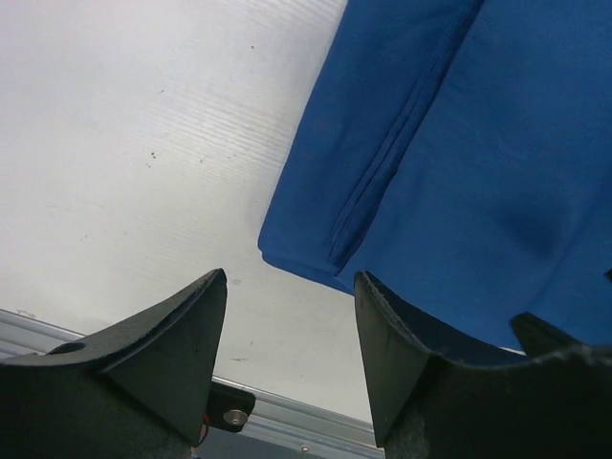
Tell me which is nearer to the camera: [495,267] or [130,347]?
[130,347]

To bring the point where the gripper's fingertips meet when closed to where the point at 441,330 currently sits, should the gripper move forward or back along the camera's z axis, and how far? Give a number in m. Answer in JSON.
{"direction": "back", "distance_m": 0.063}

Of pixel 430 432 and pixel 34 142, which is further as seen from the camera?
pixel 34 142

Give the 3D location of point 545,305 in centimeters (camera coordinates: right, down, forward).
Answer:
(20.3, 6.0, 31.3)

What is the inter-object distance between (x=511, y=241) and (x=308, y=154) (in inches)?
6.64

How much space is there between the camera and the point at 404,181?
27.4cm

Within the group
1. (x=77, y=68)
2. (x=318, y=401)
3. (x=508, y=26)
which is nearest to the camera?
(x=508, y=26)

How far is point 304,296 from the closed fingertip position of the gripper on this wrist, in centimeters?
21.6

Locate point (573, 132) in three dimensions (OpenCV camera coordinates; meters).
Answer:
(0.184, -0.069, 0.254)

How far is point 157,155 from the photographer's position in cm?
29.9

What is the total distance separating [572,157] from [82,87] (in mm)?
356

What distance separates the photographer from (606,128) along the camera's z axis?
0.25 metres

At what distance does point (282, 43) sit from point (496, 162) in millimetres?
170

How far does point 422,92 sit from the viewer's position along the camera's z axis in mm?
249

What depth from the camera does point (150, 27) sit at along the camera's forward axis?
254mm

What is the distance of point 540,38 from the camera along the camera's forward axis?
9.07 inches

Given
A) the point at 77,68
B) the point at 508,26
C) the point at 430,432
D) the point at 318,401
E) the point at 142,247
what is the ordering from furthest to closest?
1. the point at 318,401
2. the point at 142,247
3. the point at 77,68
4. the point at 508,26
5. the point at 430,432

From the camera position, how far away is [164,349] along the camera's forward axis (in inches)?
3.36

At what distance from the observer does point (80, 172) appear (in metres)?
0.31

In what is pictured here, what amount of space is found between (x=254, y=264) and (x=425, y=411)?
288 millimetres

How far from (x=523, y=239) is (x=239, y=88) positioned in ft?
0.79

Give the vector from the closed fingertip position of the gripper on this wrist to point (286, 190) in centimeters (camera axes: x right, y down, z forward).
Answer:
(-0.8, -4.9, 13.4)

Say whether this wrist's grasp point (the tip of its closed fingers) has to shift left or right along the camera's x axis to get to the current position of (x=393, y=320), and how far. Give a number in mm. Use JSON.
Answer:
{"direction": "right", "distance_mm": 27}

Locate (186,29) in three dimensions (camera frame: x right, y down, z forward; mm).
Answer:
(-80, -139, 254)

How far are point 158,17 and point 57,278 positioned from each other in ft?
0.86

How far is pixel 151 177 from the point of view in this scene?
1.011 feet

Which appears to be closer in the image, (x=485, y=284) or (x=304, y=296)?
(x=485, y=284)
